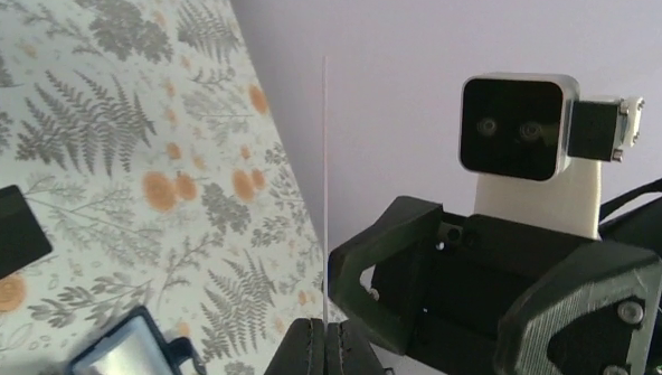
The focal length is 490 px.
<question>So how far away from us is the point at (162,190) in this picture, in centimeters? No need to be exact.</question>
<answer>46 centimeters</answer>
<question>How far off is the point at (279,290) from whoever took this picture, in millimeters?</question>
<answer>583 millimeters</answer>
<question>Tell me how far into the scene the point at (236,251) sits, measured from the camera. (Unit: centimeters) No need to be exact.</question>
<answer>53 centimeters</answer>
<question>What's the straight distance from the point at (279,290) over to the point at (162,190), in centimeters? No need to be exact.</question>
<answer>20 centimeters</answer>
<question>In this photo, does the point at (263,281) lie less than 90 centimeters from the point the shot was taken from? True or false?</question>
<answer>True</answer>
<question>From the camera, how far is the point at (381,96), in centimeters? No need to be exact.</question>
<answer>74 centimeters</answer>
